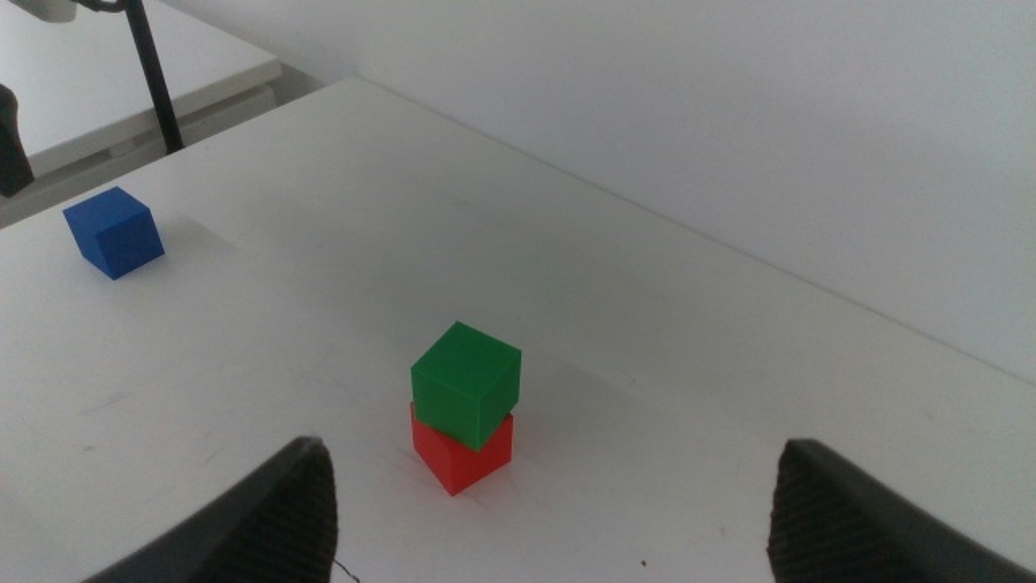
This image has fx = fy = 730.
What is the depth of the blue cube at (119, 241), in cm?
62.3
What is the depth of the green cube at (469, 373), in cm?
47.0
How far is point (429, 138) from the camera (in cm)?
81.8
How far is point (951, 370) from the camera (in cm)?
60.3
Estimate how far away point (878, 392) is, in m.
0.582
